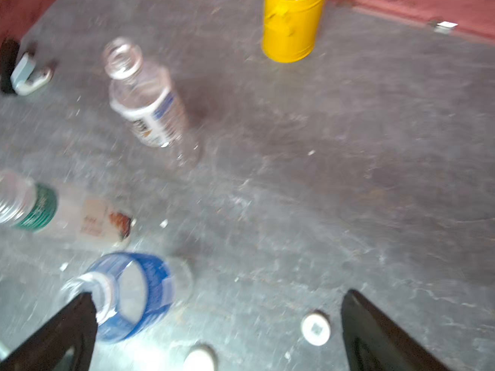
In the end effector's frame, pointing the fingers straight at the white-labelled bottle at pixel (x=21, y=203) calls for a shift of 0.16 m to the left and 0.04 m down.
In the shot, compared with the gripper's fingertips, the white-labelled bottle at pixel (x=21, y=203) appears higher.
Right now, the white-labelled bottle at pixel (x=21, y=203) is 0.20 m from the gripper tips.
